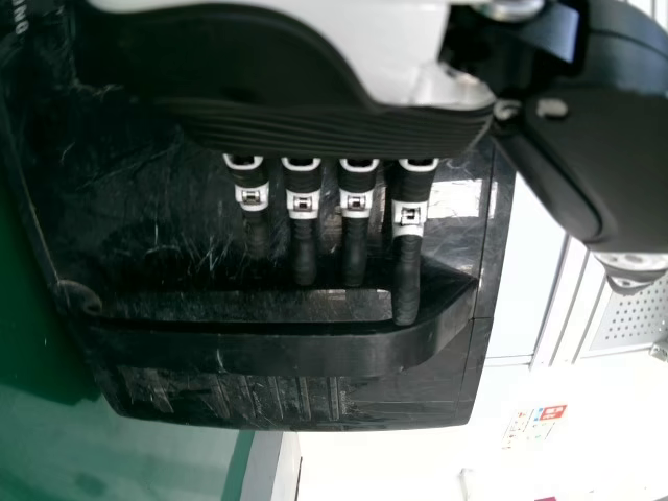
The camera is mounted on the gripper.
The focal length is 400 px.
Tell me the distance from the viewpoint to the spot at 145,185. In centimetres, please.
approximately 17 centimetres
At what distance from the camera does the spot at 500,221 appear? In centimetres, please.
approximately 18 centimetres
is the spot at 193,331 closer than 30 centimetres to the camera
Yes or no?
yes
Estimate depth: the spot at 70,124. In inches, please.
approximately 6 inches
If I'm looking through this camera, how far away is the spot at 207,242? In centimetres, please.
approximately 18 centimetres
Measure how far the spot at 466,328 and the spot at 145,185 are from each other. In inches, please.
approximately 7 inches
